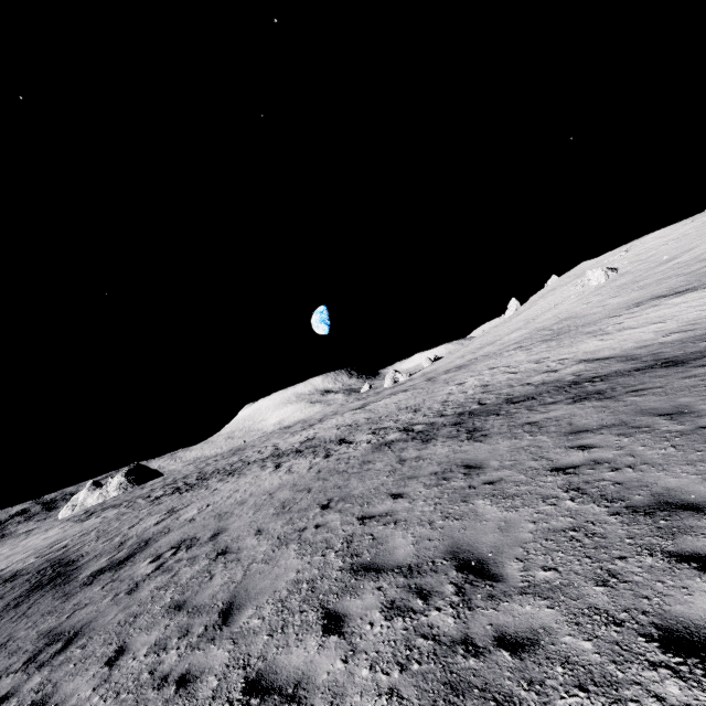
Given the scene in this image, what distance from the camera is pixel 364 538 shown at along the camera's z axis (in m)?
6.74

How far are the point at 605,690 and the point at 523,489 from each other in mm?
3926

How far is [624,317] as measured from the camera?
24.5 m

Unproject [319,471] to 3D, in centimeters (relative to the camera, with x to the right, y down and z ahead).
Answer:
(-146, 514, 1530)

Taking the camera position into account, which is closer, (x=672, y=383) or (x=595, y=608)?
(x=595, y=608)

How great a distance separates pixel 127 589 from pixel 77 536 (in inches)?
861

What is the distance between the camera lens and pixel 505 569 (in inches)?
170

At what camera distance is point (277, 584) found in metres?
6.21

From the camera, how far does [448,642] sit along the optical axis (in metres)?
3.55

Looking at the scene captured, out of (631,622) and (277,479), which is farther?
(277,479)

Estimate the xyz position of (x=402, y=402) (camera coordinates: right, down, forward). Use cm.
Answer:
(444, 444, 3192)

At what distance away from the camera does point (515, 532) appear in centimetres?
506

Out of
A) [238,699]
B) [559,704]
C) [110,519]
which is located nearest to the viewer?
[559,704]

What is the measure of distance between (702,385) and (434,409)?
13379mm

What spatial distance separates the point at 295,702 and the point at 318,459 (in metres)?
15.5

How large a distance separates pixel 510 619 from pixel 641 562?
150cm

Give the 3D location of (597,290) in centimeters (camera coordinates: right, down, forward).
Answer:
(3098, -790, 4475)

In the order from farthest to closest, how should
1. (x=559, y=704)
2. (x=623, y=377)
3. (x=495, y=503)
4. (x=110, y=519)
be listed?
(x=110, y=519), (x=623, y=377), (x=495, y=503), (x=559, y=704)

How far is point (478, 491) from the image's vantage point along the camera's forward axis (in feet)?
22.9

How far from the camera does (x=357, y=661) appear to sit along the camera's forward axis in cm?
375

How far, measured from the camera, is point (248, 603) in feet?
19.3

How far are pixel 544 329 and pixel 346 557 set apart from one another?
130 ft
